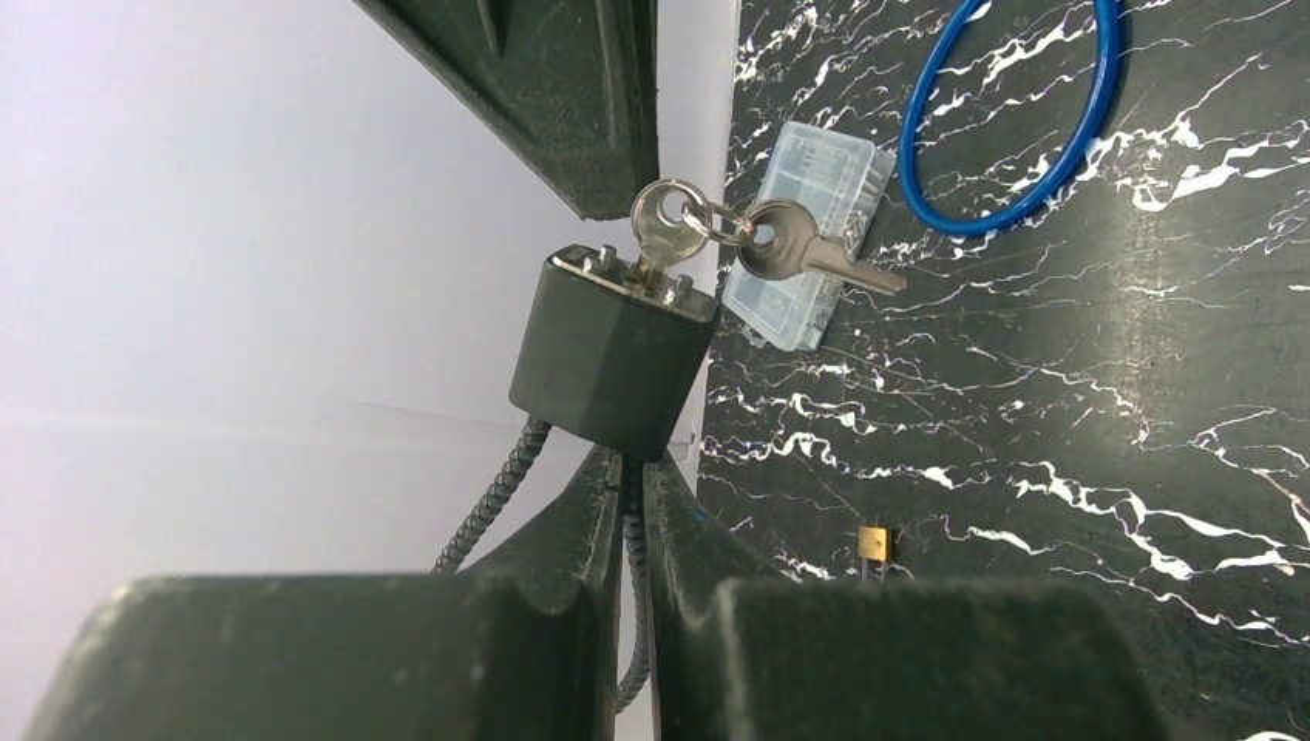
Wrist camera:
depth reading for the key at (797, 250) = 13 cm
the dark lock at (615, 338) measured width = 3 cm
the dark lock at (615, 338) distance from viewpoint = 12 cm
